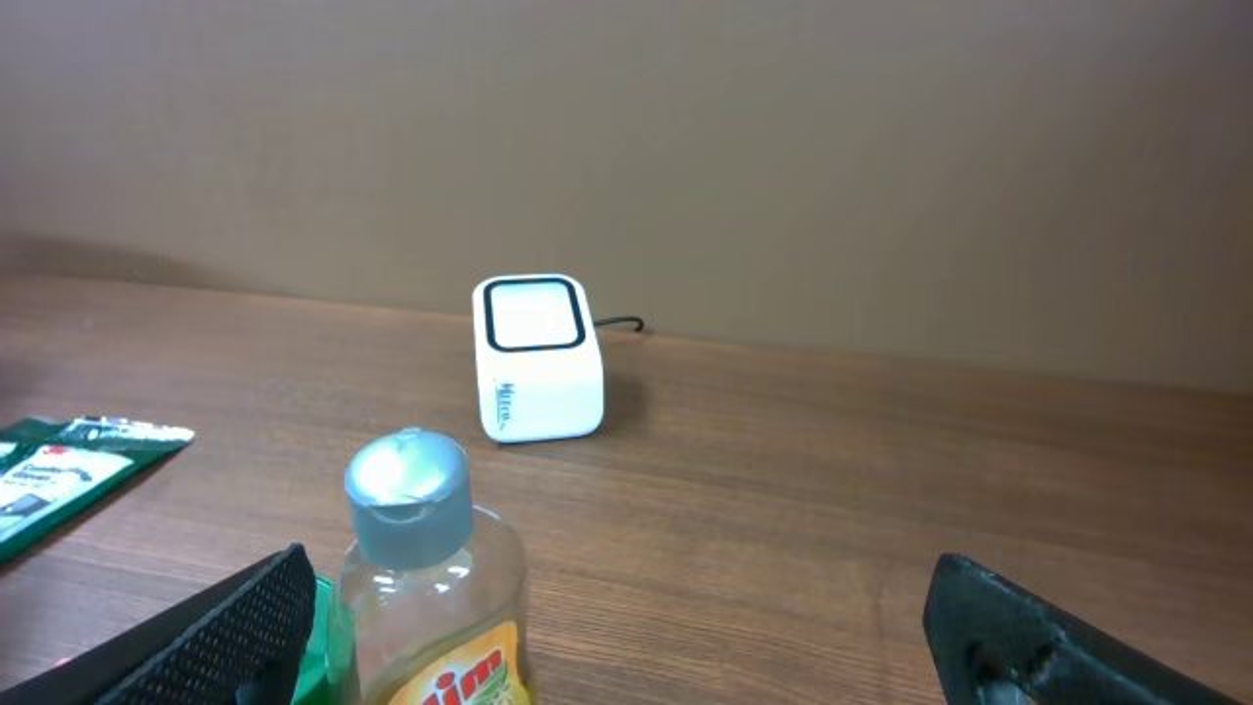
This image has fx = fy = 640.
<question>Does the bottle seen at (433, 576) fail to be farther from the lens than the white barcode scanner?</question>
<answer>yes</answer>
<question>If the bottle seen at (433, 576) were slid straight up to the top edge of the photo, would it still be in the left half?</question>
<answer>yes</answer>
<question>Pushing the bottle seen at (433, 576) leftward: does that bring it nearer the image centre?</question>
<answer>no</answer>
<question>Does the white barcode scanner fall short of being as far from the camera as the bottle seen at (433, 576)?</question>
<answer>no</answer>
